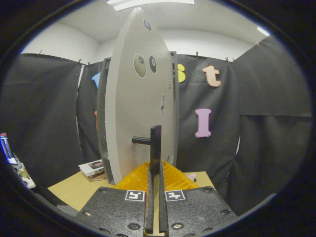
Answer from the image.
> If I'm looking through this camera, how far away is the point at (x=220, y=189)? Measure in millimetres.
Looks like 869 mm.
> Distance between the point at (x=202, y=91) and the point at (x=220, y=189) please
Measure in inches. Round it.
Roughly 53 in in a straight line.
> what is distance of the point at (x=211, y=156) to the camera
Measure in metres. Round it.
Somewhere near 0.97 m.
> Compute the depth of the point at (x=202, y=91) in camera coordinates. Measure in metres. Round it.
Estimated at 0.96 m.
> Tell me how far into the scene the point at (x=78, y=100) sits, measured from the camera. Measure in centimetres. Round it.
I'd estimate 103 cm.
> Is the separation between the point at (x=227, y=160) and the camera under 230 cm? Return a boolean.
true
